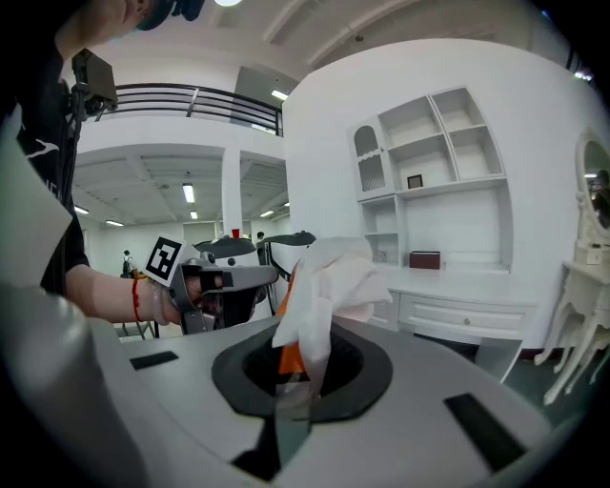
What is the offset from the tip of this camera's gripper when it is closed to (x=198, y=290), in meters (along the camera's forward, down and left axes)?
(0.063, 0.013, 0.144)

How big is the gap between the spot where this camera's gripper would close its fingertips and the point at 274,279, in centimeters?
11.4

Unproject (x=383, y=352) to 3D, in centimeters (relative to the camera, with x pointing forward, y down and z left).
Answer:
(5.4, 5.2, -3.7)

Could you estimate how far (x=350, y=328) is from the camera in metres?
0.08

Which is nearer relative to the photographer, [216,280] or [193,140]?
[216,280]

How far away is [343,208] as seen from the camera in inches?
58.77

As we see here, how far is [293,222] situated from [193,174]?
2.38m

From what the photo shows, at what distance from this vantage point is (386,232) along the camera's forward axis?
3.048 feet

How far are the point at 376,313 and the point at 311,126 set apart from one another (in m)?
2.22

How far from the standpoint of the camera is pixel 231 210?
172.5 cm

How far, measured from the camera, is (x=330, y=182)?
1.58 meters

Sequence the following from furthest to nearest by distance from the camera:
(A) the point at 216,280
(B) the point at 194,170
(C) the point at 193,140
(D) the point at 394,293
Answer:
(B) the point at 194,170, (C) the point at 193,140, (D) the point at 394,293, (A) the point at 216,280

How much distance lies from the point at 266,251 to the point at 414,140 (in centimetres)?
156.2

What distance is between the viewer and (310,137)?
171.2 centimetres

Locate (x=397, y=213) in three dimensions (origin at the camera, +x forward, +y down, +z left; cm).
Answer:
(85.5, -19.6, -60.9)

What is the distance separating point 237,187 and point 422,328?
2.24 metres

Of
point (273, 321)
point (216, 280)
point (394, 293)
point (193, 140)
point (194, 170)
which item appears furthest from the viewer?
point (194, 170)

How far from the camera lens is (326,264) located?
0.349 feet

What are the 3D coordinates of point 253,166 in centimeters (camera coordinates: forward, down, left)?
(254.8, -151.9, 104.8)

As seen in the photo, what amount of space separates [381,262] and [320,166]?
1327 mm

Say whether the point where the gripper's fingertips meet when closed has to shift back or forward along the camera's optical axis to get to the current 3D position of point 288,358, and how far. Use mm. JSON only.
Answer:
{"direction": "back", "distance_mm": 28}

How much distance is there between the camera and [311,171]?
1.81 m

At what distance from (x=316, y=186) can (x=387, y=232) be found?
113.8 cm

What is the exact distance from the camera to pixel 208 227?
4986mm

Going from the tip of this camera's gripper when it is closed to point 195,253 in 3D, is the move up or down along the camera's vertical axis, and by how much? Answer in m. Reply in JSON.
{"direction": "up", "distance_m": 0.037}

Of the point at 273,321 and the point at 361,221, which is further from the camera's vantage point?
the point at 361,221

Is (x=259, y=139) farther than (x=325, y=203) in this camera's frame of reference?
Yes
